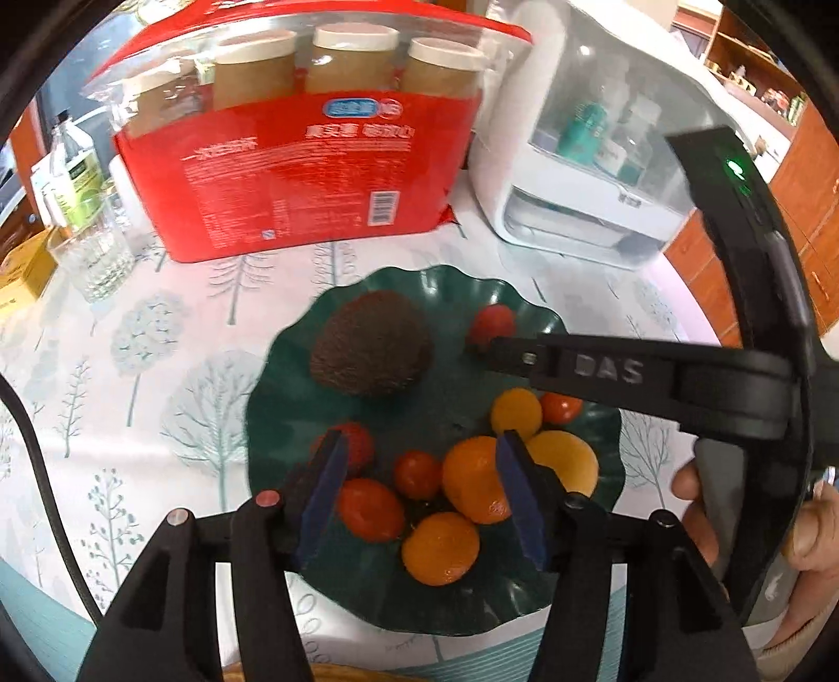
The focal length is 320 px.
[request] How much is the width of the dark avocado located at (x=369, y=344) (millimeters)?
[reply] I'd put it at 67 millimeters.
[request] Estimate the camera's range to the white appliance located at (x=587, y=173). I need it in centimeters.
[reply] The camera is 21.9 centimeters from the white appliance located at (x=587, y=173).
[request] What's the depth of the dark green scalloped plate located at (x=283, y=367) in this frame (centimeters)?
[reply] About 18.4 centimeters from the camera.
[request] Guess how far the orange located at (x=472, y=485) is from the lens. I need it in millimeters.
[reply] 145 millimeters or so.
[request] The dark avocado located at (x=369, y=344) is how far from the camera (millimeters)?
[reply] 166 millimeters from the camera.
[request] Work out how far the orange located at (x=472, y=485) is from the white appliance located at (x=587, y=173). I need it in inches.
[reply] ~10.3 inches
